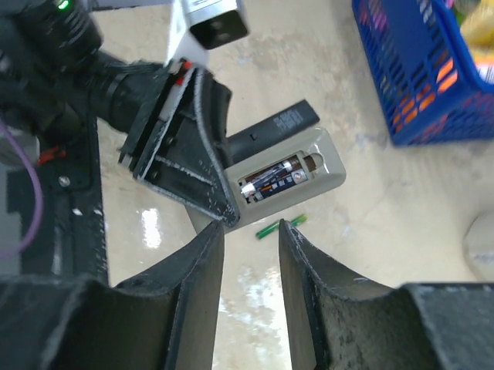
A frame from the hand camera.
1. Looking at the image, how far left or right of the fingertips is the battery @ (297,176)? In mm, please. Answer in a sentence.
The side offset from the fingertips to the battery @ (297,176) works out to 34 millimetres to the right.
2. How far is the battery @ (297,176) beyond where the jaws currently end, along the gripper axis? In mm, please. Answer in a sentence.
Ignoring sideways offset, the battery @ (297,176) is ahead of the fingertips along the tool axis by 69 millimetres.
